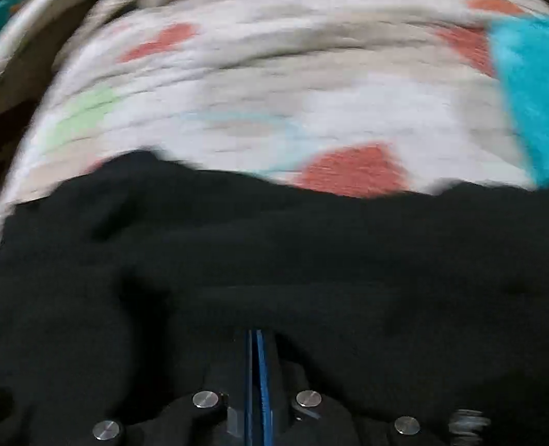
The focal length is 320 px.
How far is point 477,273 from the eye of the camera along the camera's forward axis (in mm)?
112

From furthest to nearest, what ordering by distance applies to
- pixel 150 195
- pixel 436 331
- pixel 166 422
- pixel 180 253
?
pixel 150 195
pixel 180 253
pixel 436 331
pixel 166 422

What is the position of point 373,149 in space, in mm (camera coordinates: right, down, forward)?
(54, -40, 162)

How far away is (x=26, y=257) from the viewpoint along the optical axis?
0.15 meters

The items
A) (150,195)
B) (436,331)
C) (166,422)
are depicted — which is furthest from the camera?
(150,195)

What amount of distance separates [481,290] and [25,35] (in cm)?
65.1

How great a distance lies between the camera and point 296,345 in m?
0.11

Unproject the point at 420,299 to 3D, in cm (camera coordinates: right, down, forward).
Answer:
(5.9, 2.9, 11.4)

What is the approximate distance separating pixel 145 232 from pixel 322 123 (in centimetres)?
11.6

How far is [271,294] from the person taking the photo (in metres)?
0.12

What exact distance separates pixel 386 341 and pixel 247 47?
0.717 feet

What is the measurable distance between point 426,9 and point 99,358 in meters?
0.31

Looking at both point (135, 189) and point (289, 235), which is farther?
point (135, 189)

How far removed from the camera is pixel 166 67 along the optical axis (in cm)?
23.4

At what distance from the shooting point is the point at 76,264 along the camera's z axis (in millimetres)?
142

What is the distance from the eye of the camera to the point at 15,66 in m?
0.37

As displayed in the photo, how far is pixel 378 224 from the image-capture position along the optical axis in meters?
0.13

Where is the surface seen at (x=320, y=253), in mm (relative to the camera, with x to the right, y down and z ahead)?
(18, 12, 127)

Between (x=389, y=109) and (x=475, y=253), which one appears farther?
(x=389, y=109)

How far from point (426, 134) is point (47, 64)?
0.60 meters

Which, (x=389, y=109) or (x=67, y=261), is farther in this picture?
(x=389, y=109)

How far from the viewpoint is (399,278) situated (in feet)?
0.39

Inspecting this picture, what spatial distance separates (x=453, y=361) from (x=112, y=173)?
0.20 metres
